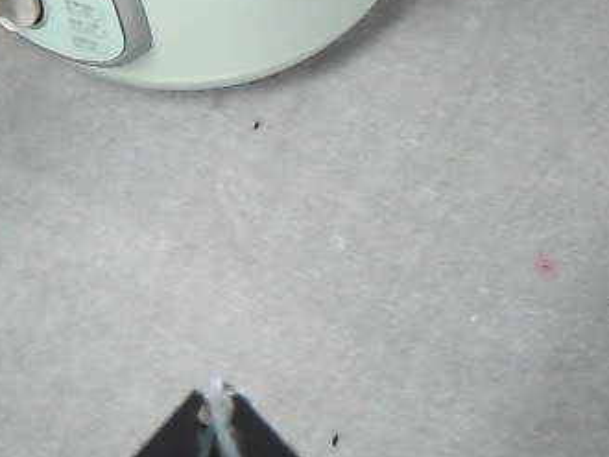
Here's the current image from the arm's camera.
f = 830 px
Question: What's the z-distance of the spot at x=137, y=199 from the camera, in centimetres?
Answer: ~41.7 cm.

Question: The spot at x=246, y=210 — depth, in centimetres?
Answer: ~41.8 cm.

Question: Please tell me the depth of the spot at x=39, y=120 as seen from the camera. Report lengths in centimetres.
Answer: ~43.1 cm.

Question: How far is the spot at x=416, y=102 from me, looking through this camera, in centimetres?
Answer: ~44.5 cm.

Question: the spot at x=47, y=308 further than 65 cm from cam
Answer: No.

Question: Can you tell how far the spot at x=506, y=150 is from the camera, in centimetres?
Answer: ~43.7 cm.

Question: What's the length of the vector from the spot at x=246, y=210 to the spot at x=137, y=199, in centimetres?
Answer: ~5.6 cm.

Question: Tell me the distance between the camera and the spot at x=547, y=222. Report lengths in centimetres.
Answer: ~42.3 cm.

